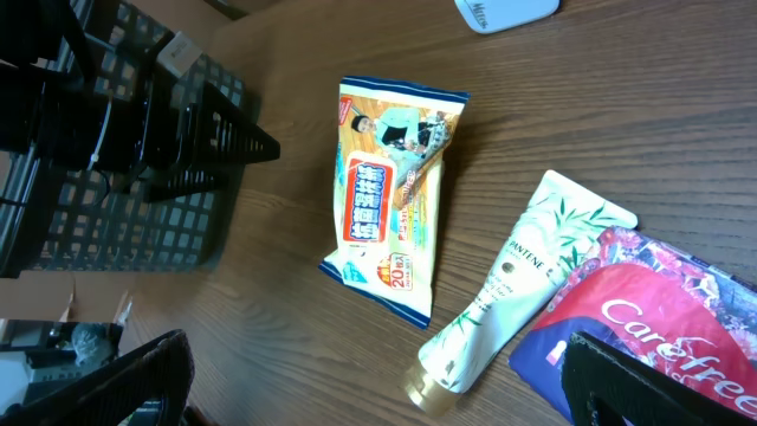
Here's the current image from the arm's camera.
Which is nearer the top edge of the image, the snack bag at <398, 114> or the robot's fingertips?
The snack bag at <398, 114> is closer to the top edge than the robot's fingertips.
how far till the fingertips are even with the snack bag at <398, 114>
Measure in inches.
Around 10.9 inches to go.
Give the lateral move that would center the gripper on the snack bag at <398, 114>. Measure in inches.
Roughly 0.7 inches right.
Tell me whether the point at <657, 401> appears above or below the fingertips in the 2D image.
In the 2D image, the point at <657, 401> is below the fingertips.
